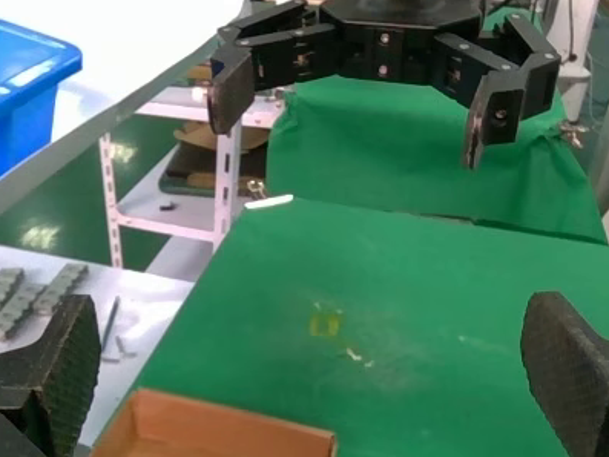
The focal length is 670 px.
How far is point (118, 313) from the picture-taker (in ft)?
2.906

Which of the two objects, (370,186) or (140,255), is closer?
(370,186)

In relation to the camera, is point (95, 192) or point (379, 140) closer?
point (379, 140)

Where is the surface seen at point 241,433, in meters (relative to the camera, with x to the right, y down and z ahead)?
(-0.054, 0.174, 0.556)

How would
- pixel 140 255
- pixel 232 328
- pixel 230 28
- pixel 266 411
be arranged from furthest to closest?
pixel 140 255 → pixel 232 328 → pixel 266 411 → pixel 230 28

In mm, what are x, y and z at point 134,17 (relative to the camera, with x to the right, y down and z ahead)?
(-180, -222, 707)

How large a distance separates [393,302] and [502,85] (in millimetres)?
549

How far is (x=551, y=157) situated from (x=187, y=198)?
0.934 m

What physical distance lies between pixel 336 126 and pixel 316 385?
844 mm

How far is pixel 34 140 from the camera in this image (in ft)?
1.383

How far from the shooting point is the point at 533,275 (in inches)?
34.46

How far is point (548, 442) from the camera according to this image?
62.8 cm

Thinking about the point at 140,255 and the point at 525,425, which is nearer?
the point at 525,425

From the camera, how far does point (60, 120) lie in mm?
479

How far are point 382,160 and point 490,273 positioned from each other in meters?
0.597

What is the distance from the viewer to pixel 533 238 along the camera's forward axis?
961mm

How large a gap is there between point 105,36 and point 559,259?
0.640 m

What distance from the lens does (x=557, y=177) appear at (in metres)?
1.384

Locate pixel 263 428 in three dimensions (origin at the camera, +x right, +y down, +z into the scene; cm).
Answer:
(-3.5, 16.8, 54.8)

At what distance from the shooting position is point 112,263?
1.845m

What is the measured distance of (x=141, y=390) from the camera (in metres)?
0.562

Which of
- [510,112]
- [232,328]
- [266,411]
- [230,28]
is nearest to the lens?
[510,112]

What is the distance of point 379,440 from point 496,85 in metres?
0.424
